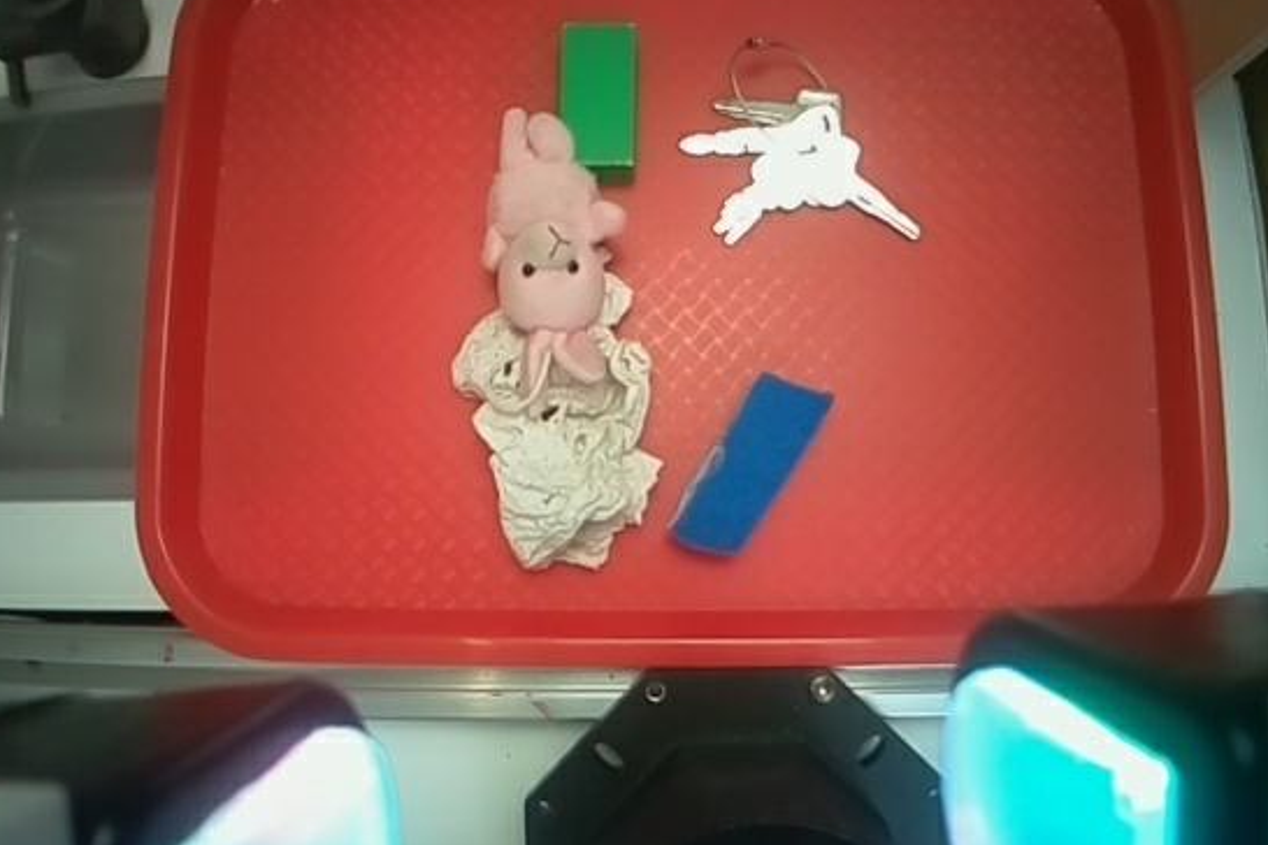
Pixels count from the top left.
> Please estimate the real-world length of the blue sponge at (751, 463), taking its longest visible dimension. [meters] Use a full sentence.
A ruler laid along the blue sponge at (751, 463) would read about 0.074 meters.
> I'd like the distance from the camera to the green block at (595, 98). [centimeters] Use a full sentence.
The green block at (595, 98) lies at roughly 30.5 centimeters from the camera.
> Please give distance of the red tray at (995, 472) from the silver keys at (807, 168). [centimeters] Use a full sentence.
In the real scene, the red tray at (995, 472) and the silver keys at (807, 168) are separated by 14.5 centimeters, point to point.
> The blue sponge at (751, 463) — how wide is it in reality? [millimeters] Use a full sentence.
A gripper closing on the blue sponge at (751, 463) needs an opening of about 29 millimeters.
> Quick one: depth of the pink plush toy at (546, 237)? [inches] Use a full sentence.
The estimated depth of the pink plush toy at (546, 237) from the camera is 11.0 inches.
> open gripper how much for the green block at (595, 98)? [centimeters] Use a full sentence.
The physical width of the green block at (595, 98) comes out to 3.1 centimeters.
